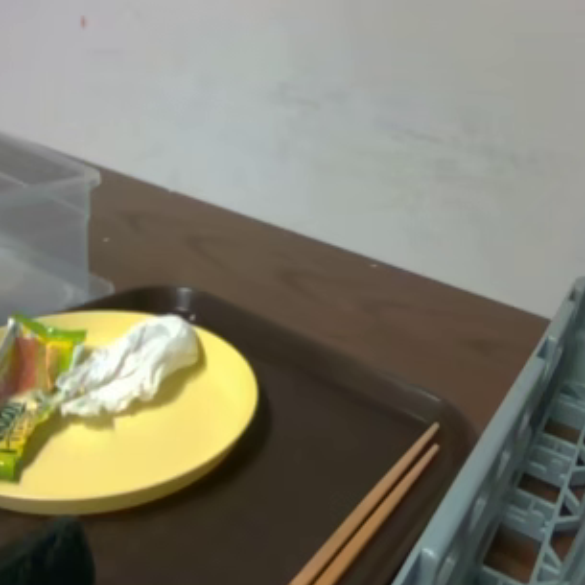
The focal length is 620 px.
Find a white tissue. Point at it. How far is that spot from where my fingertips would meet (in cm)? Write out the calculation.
Where the fingertips would meet: pixel (384, 571), depth ~ 9.5 cm
White tissue: pixel (119, 373), depth ~ 37.7 cm
Ahead = object depth - fingertip depth = 37.7 - 9.5 = 28.2 cm
Right of the fingertips ~ -16.1 cm
Down from the fingertips ~ -1.6 cm
Total distance = sqrt(ahead**2 + right**2 + down**2) = sqrt(28.2**2 + (-16.1)**2 + (-1.6)**2) = 32.5 cm
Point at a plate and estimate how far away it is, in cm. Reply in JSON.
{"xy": [108, 463], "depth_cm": 33.3}
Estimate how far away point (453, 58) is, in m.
0.556
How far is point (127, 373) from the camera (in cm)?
37.7
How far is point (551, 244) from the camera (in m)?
0.579
